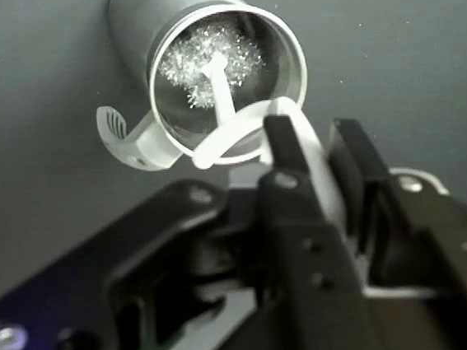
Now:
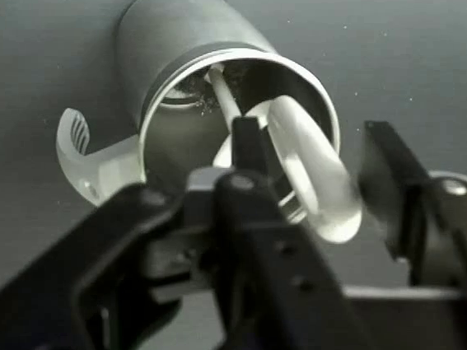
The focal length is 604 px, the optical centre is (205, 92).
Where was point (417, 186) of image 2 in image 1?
on the gripper
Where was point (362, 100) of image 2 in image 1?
[366, 29]
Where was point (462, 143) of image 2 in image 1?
[457, 53]
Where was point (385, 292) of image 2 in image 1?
on the gripper
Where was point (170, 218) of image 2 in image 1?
on the gripper
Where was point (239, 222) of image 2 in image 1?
on the gripper
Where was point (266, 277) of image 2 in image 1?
on the gripper
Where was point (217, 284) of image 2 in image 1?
on the gripper
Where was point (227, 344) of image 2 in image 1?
on the gripper
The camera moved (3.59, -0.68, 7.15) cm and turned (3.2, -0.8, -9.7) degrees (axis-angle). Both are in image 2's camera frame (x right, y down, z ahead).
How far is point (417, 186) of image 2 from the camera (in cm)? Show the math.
Same point in image 1: it moves with the camera, so can't triangulate
Depth by eye ≈ 13.1 cm
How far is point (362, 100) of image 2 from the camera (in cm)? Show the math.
Same point in image 1: (366, 29)
Lens distortion: small
With the camera's turn undone = (366, 29) rotated by (-3.2, 0.8, 9.7) degrees = (380, 91)
Parallax in x = 380 - 362 = 18 px
Pixels from centre = 380 - 205 = 175 px
Depth = (focal length * move right - pixels from centre * move ahead) / parallax = (604 * 3.59 - 175 * 7.15) / 18 = (2168.36 - 1251.25) / 18 = 917.11 / 18 = 51.0 cm
